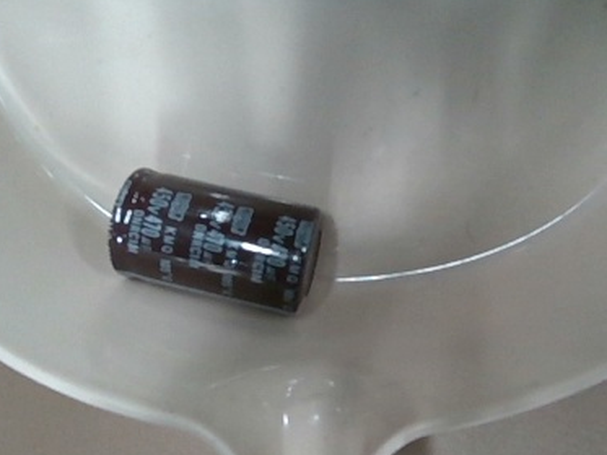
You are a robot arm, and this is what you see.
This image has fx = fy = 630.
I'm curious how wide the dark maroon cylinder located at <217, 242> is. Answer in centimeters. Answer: Maybe 3.0 cm.
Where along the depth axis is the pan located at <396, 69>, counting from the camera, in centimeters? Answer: Estimated at 17.4 cm.
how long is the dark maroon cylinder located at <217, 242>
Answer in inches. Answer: Estimated 2.2 in.
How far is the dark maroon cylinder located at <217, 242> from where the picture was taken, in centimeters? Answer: Its depth is about 16.9 cm.
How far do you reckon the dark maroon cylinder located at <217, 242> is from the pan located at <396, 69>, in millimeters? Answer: Best guess: 69 mm.
